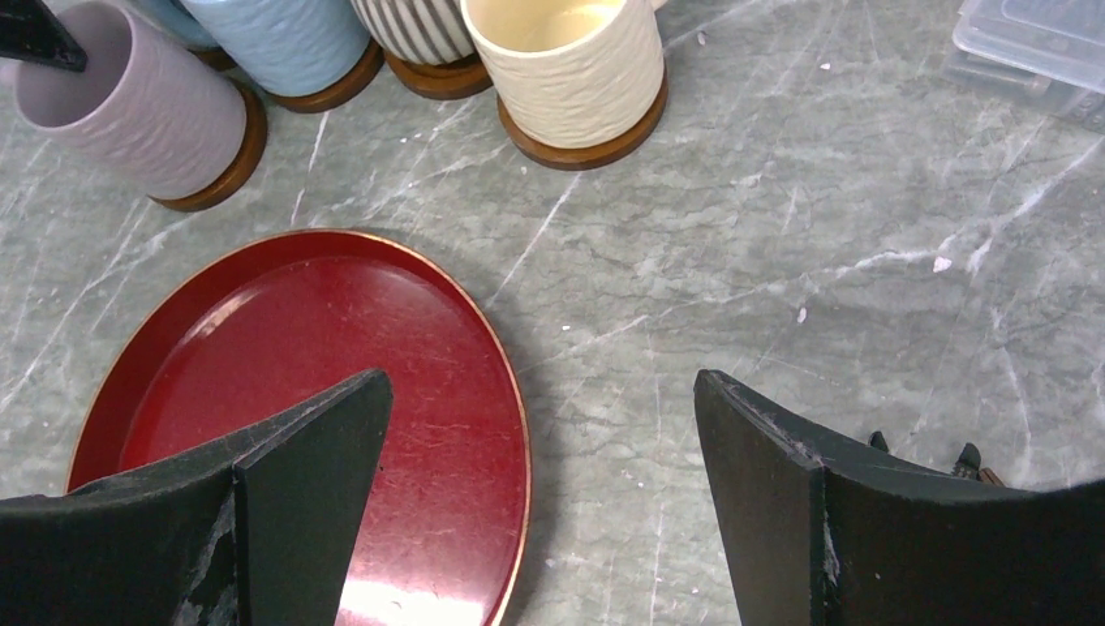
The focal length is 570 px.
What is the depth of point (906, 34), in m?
0.327
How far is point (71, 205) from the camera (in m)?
0.449
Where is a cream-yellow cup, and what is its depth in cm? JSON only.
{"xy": [567, 59], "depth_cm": 27.0}
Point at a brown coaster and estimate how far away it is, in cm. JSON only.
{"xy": [239, 167], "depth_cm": 40.5}
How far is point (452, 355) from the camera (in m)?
0.338
